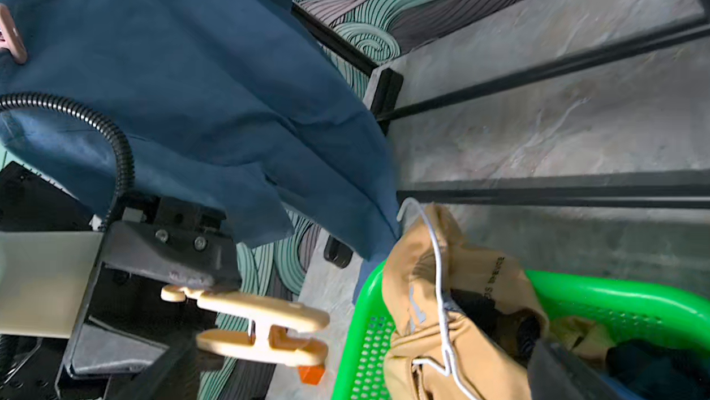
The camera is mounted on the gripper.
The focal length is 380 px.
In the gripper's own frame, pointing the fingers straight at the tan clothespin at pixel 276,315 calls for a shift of 1.3in to the left and 1.5in down.
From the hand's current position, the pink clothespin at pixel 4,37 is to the left.
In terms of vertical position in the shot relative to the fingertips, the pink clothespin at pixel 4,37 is further up.
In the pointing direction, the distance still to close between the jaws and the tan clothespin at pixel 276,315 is 1.8in.
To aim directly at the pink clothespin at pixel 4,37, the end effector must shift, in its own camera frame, up.
